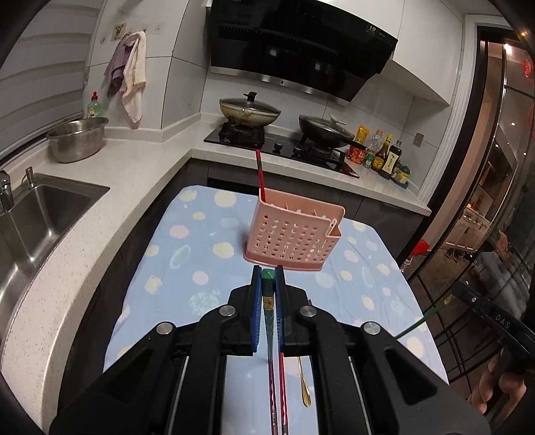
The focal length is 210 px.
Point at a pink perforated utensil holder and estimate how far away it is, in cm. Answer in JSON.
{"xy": [296, 240], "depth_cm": 39.6}
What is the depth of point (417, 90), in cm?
87.9
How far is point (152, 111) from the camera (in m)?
0.635
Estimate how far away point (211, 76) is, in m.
1.035
